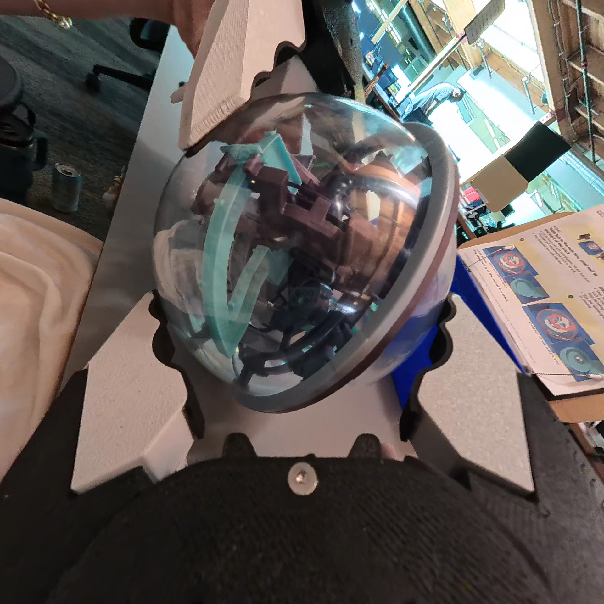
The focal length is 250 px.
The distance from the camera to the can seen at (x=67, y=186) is 0.80m.
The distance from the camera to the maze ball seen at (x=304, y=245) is 0.09m.
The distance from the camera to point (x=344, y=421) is 0.23m.
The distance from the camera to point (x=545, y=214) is 4.70m.
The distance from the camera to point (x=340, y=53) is 0.14m.
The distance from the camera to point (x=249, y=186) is 0.09m.
